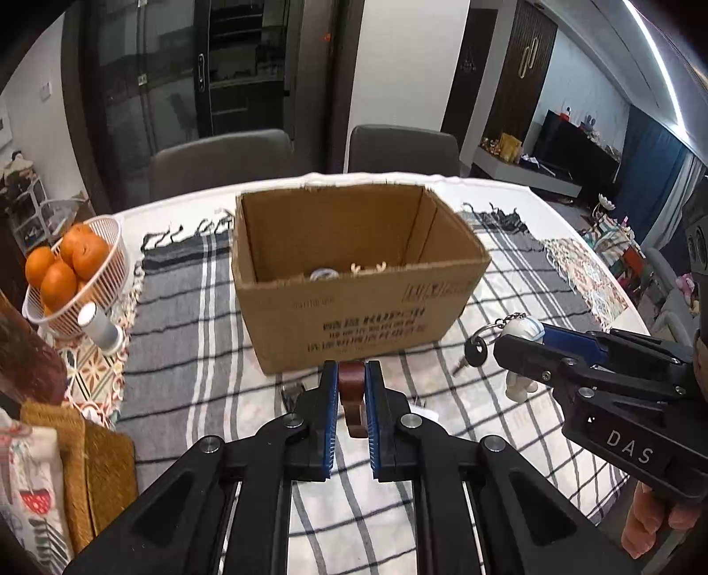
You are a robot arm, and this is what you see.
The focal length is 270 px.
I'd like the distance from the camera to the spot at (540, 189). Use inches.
About 96.0in.

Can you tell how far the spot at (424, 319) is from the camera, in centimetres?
The spot at (424, 319) sits about 27.9cm away.

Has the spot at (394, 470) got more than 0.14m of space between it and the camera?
no

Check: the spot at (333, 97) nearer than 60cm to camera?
no

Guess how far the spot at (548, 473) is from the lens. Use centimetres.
23.2cm.

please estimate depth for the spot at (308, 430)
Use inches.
I'd estimate 3.1in.

